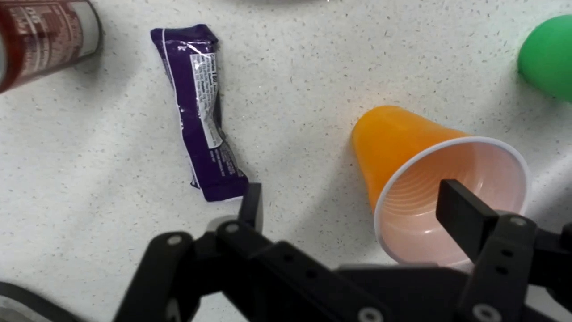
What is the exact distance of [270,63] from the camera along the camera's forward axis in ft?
0.856

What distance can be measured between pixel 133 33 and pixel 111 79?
41 millimetres

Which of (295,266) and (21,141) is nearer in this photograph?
(295,266)

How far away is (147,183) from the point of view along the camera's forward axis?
0.298 m

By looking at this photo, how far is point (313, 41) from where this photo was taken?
10.08 inches

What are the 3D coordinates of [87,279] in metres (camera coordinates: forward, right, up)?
(0.341, -0.211, -0.128)

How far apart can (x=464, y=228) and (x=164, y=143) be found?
0.237m

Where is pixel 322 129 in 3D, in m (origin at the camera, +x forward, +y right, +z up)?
(0.290, 0.030, 0.025)

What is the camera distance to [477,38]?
0.266 m

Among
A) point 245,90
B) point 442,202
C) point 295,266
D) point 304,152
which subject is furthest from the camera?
point 304,152

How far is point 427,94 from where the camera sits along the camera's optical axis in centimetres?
28.4

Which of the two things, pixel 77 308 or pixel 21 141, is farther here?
pixel 77 308

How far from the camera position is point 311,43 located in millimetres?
257

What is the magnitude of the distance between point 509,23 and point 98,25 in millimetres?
314

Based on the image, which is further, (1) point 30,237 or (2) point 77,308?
(2) point 77,308

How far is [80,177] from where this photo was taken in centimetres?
29.0

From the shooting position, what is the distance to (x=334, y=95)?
277 mm

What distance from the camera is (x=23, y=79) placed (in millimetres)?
167

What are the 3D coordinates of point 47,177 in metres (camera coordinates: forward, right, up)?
(0.287, -0.212, -0.018)

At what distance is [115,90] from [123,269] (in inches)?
7.54

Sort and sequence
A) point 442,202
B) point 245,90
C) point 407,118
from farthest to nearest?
point 245,90 → point 407,118 → point 442,202

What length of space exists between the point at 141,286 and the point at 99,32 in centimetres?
22.3

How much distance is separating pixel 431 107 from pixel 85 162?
30.7cm
